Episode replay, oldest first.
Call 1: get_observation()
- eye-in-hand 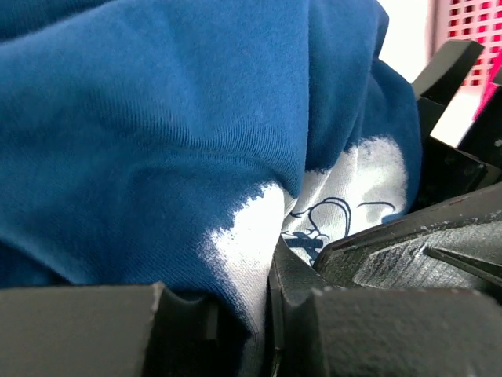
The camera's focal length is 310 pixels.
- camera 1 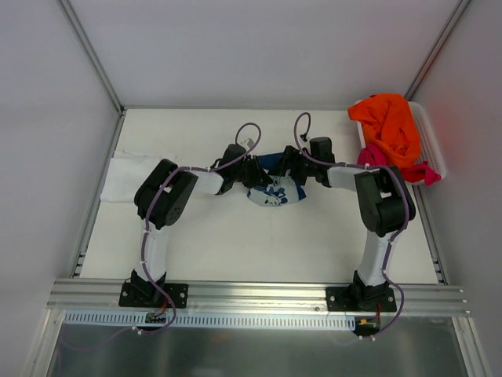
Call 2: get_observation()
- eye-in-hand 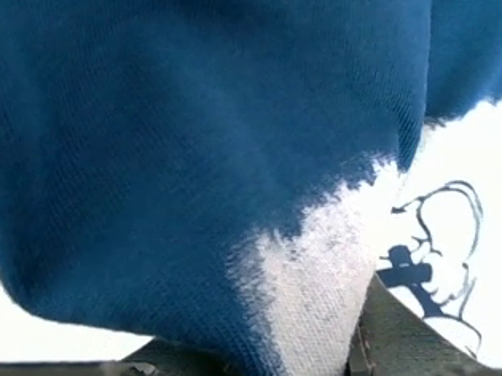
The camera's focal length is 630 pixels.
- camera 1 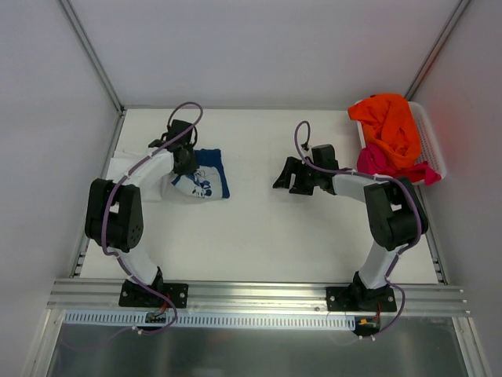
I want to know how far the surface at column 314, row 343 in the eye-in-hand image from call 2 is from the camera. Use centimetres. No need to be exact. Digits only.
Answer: 9
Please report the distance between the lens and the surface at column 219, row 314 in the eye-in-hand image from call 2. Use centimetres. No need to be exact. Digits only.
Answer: 8
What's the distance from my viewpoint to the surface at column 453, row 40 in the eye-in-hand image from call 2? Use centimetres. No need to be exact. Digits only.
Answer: 17
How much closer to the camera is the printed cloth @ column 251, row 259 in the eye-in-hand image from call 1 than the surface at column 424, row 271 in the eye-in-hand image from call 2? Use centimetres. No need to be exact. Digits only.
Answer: 10
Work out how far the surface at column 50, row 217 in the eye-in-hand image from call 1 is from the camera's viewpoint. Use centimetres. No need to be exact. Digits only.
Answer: 8
